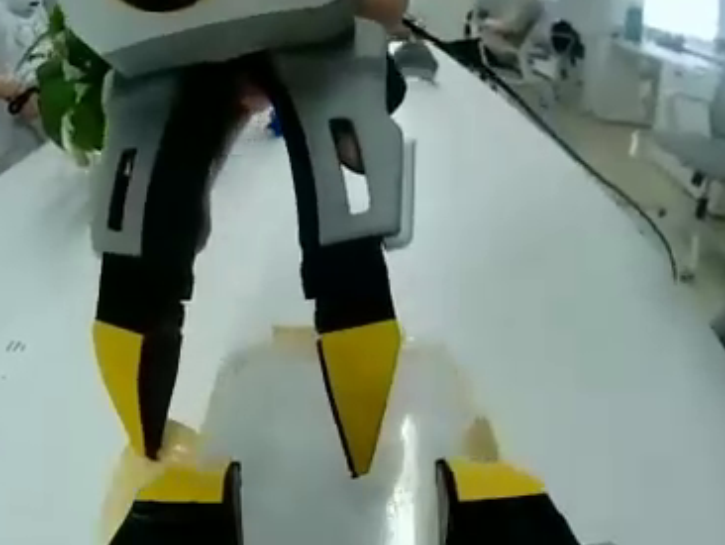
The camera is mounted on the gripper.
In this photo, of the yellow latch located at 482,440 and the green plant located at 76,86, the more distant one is the green plant.
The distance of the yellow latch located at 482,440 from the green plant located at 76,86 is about 545mm.
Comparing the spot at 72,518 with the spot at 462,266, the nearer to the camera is the spot at 72,518.
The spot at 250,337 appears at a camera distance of 287mm.
